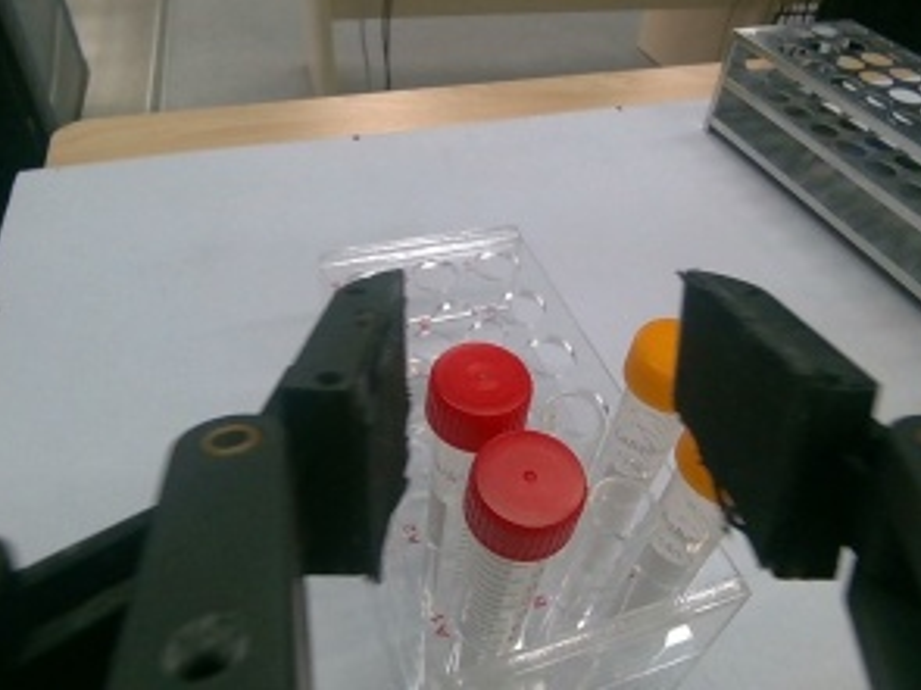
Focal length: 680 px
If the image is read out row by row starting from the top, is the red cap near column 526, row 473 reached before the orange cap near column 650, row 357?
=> no
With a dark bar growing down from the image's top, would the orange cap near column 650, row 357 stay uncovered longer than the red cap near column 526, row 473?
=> no
